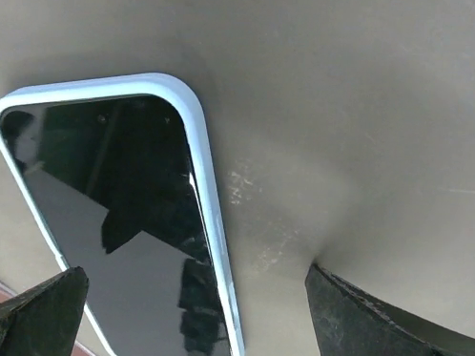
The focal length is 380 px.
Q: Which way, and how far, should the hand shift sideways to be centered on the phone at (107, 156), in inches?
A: 1.2 inches to the left to line up with the phone at (107, 156).
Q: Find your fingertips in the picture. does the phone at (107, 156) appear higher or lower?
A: In the picture, the phone at (107, 156) appears higher than the fingertips.
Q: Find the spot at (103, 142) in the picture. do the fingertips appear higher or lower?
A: The fingertips are lower in the picture.
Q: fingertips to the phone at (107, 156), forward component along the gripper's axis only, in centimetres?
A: About 1.8 centimetres along the axis.
